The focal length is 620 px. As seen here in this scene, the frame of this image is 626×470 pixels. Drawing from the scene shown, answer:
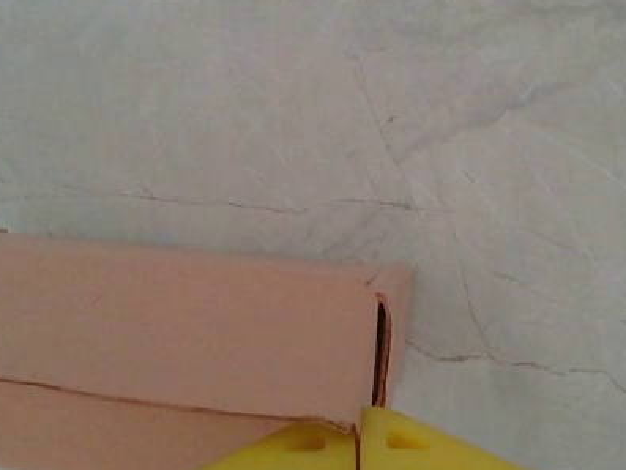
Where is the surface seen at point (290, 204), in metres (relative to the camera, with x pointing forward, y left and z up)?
(0.224, 0.008, 0.011)

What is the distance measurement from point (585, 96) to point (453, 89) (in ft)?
0.146

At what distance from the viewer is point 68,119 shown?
24.8 cm

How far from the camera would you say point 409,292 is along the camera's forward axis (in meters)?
0.205

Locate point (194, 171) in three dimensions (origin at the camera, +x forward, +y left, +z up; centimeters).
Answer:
(23.4, 4.4, 2.4)

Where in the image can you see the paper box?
[119,320]

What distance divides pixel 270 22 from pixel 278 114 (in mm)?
36

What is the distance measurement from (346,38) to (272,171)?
56 millimetres

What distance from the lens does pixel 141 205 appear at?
0.779 ft

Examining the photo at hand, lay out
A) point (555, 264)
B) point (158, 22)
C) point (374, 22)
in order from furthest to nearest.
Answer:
1. point (158, 22)
2. point (374, 22)
3. point (555, 264)

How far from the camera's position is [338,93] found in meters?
0.223

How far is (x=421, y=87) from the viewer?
0.216 metres

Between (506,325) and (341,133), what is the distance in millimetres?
88

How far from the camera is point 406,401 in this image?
20.9 centimetres

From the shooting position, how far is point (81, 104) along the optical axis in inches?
9.74

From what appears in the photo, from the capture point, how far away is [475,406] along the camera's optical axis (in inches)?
8.00

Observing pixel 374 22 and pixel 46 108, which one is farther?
pixel 46 108

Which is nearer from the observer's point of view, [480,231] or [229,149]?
[480,231]
